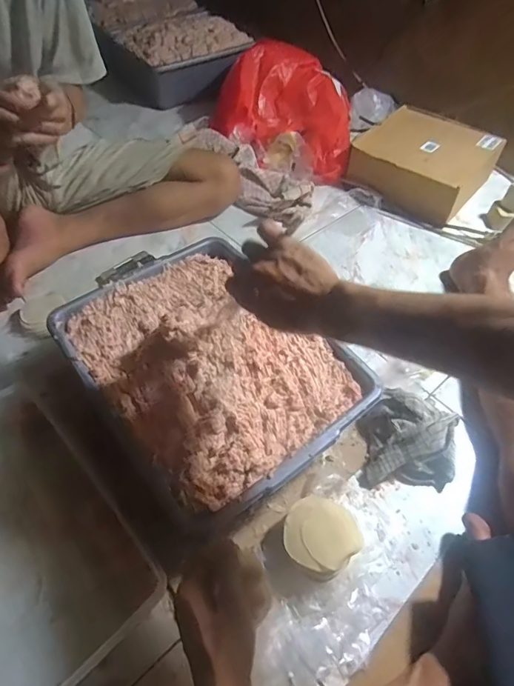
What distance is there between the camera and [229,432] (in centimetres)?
51.8

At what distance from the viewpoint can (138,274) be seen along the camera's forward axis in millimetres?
680

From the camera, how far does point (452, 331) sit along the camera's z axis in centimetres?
34.2

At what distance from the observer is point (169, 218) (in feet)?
2.937

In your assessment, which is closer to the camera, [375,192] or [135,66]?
[375,192]

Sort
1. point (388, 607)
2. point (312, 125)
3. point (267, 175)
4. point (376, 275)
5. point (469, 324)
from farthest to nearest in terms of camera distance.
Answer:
1. point (312, 125)
2. point (267, 175)
3. point (376, 275)
4. point (388, 607)
5. point (469, 324)

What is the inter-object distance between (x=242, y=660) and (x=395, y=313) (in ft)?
1.057

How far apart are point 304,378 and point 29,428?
0.387 meters

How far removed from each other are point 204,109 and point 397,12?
54.3 cm

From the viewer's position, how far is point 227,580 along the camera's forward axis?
16.23 inches

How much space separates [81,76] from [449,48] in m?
0.848

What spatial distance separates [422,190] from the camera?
3.046ft

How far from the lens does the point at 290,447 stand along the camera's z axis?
52.1 centimetres

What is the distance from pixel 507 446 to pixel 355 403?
22.0 centimetres

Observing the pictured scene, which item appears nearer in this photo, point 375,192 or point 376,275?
point 376,275

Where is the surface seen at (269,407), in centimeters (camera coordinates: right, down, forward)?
(1.6, 7.9, 53.9)

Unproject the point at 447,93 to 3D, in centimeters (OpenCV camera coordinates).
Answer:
(48.0, -62.7, 110.9)

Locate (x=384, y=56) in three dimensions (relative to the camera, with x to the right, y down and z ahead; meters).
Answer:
(0.336, -0.757, 1.166)

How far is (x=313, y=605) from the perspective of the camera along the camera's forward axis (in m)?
0.508

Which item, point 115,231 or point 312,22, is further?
point 312,22

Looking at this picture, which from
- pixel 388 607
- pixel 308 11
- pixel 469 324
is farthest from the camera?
pixel 308 11

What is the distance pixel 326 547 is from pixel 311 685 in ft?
0.450

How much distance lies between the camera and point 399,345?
0.376 metres
